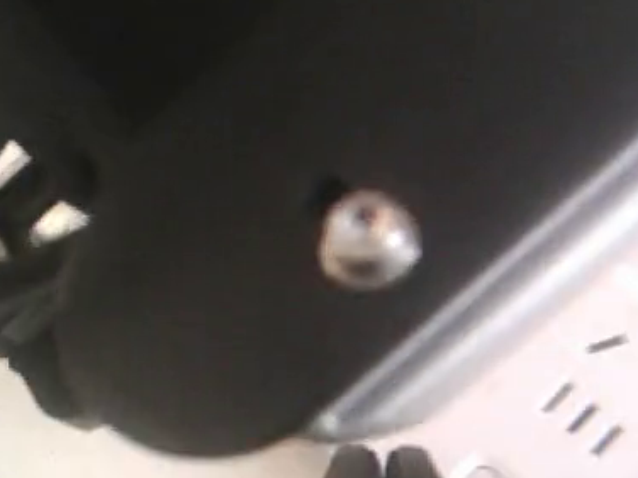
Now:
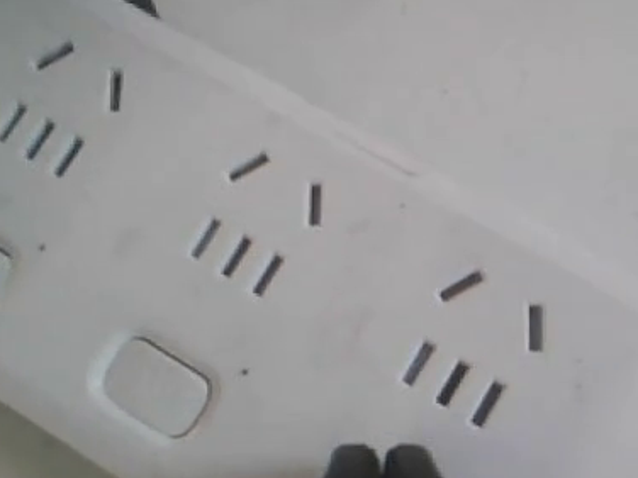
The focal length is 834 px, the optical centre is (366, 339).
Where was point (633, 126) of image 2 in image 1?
out of view
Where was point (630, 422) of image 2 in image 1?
out of view
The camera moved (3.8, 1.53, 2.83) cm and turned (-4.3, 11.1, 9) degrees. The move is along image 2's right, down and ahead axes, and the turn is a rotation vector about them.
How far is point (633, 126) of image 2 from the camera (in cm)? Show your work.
In image 1: out of view, so can't triangulate
Estimated depth: about 16.7 cm
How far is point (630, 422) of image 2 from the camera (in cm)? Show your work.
In image 1: out of view, so can't triangulate
Estimated depth: about 12.1 cm
